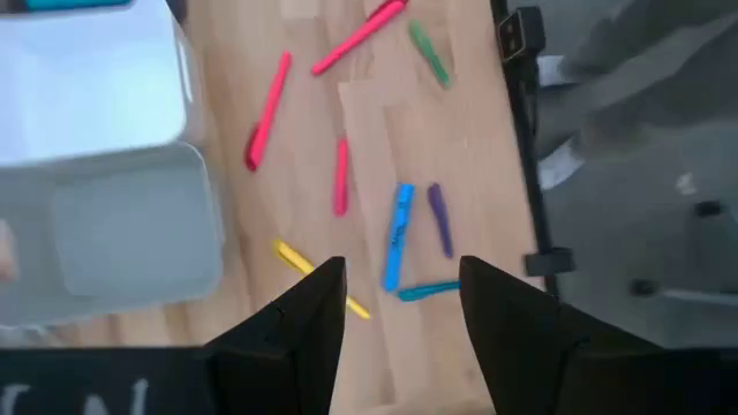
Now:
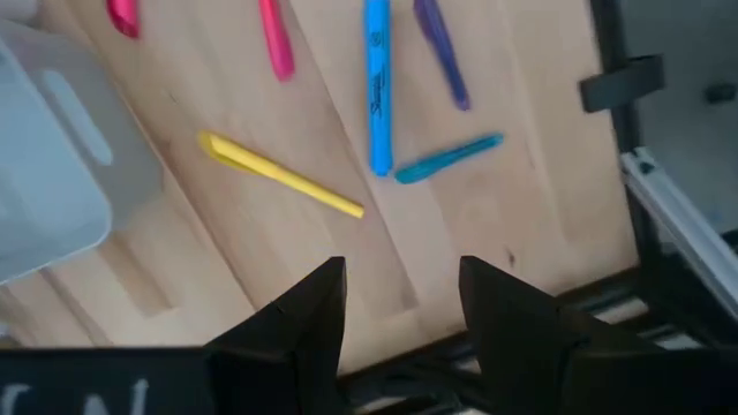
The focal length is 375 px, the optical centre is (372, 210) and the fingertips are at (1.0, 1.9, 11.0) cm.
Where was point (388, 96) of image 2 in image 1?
[403, 240]
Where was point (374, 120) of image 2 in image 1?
[391, 253]
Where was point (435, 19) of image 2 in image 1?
[439, 202]
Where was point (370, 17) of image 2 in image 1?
[401, 193]
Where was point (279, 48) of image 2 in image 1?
[341, 198]
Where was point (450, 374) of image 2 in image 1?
out of view
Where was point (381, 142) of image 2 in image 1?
[392, 269]
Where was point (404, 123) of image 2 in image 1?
[409, 259]
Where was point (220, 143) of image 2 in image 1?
[285, 248]
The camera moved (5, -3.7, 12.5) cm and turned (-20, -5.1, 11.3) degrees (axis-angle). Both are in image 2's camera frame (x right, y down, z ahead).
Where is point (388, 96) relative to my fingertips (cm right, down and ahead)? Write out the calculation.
Match in image 1: (403, 240)
Lens distortion: small
Corrected for the turn = (403, 240) rotated by (20, 5.1, -11.3) degrees = (431, 96)
Shift in x = 431 - 388 = 43 px
Pixels from centre = 431 - 372 = 59 px
Depth = (focal length * move right - pixels from centre * move ahead) / shift = (375 * 5 - 59 * 12.5) / 43 = (1875 - 737.5) / 43 = 1137.5 / 43 = 26.5 cm
Right of the camera = (x - centre x) * depth / focal length = (388 - 372) * 26.5 / 375 = 1.1 cm
Down from the camera = (y - centre y) * depth / focal length = (96 - 210) * 26.5 / 375 = -8.1 cm
Offset = (right, down, depth) - fingertips = (1.1, -8.1, 26.5) - (1.0, 1.9, 11.0) = (0.1, -10.0, 15.5) cm
Between the fingers? no
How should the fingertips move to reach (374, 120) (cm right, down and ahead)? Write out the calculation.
Match in image 1: (391, 253)
Lens distortion: small
Corrected for the turn = (391, 253) rotated by (20, 5.1, -11.3) degrees = (421, 113)
Shift in x = 421 - 374 = 47 px
Pixels from centre = 421 - 372 = 49 px
Depth = (focal length * move right - pixels from centre * move ahead) / shift = (375 * 5 - 49 * 12.5) / 47 = (1875 - 612.5) / 47 = 1262.5 / 47 = 26.9 cm
Right of the camera = (x - centre x) * depth / focal length = (374 - 372) * 26.9 / 375 = 0.1 cm
Down from the camera = (y - centre y) * depth / focal length = (120 - 210) * 26.9 / 375 = -6.5 cm
Offset = (right, down, depth) - fingertips = (0.1, -6.5, 26.9) - (1.0, 1.9, 11.0) = (-0.9, -8.4, 15.9) cm
Between the fingers? no
